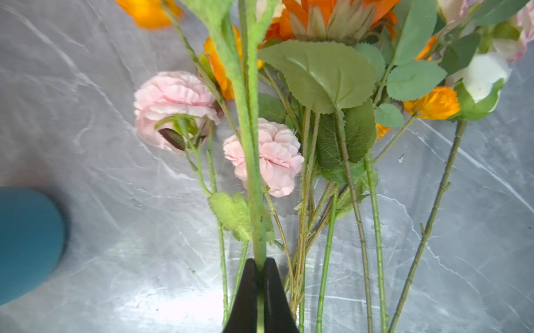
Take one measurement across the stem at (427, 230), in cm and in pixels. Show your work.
Physical span ≈ 19.9 cm
Edge pixels: (400, 314), (465, 119)
Apparent span = √((465 - 400)² + (314 - 119)²) = 206 px
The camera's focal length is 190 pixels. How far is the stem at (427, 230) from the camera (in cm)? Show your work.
Distance = focal length × physical span / apparent span = 190 × 19.9 / 206 = 18.4 cm
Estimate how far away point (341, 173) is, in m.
0.177
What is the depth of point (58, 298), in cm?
19.0
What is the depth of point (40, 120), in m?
0.204
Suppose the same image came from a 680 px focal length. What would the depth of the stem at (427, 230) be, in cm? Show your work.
Distance = focal length × physical span / apparent span = 680 × 19.9 / 206 = 65.7 cm
